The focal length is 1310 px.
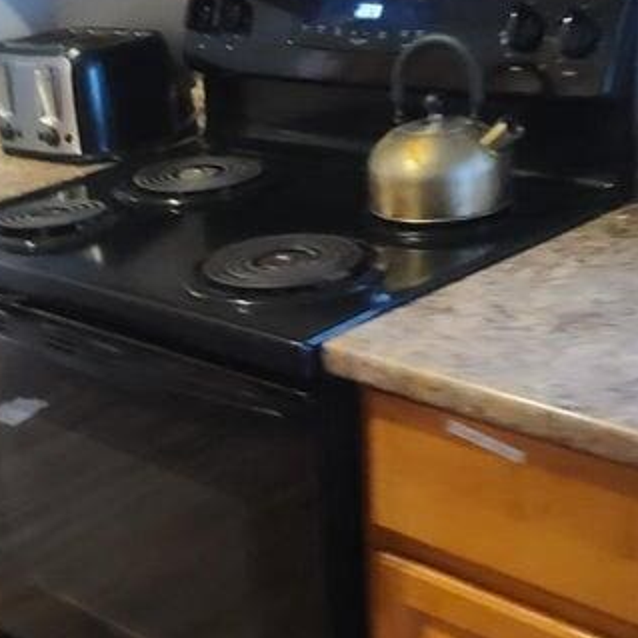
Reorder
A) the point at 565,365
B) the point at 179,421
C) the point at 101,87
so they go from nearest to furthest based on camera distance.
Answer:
the point at 565,365 < the point at 179,421 < the point at 101,87

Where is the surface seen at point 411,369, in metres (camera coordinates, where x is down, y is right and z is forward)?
(0.05, 0.09, 1.24)

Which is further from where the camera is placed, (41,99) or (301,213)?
(41,99)

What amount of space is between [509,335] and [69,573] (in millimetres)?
774

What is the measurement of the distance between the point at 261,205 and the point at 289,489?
540 millimetres

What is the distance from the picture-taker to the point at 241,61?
200 centimetres

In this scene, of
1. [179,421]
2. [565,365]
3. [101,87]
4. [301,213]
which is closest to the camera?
[565,365]

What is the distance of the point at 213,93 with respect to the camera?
2100 millimetres

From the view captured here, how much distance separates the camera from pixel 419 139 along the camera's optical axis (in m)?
1.58

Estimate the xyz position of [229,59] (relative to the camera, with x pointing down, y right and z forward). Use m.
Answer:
(-0.39, -0.14, 2.01)

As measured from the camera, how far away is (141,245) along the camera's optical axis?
1.65 m

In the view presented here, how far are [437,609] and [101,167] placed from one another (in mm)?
1025

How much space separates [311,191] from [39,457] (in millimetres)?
522

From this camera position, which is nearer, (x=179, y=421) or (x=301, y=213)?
(x=179, y=421)

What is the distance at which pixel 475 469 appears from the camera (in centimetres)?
124

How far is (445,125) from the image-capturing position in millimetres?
1586

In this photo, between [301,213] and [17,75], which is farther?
[17,75]

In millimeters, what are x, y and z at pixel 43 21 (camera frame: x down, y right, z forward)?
(-539, -502, 2422)

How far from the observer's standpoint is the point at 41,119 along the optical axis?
2.10 m

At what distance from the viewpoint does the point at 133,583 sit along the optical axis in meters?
1.66

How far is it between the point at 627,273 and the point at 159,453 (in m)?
0.57

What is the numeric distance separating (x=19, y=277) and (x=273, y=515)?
1.49ft

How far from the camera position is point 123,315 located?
4.88ft
